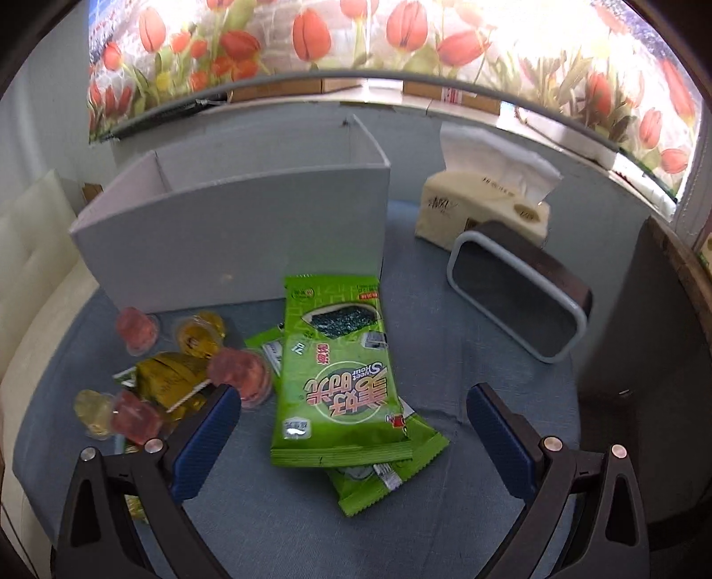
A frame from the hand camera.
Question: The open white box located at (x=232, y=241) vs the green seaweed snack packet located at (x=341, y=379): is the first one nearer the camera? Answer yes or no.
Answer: no

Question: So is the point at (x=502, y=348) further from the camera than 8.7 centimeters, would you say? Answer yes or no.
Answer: yes

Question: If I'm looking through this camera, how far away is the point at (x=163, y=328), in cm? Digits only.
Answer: 22.4

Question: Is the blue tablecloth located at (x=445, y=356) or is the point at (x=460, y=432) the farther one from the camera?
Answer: blue tablecloth located at (x=445, y=356)

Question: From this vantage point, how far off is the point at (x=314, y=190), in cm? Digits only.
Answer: 17.1

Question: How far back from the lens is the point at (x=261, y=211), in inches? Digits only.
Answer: 6.9

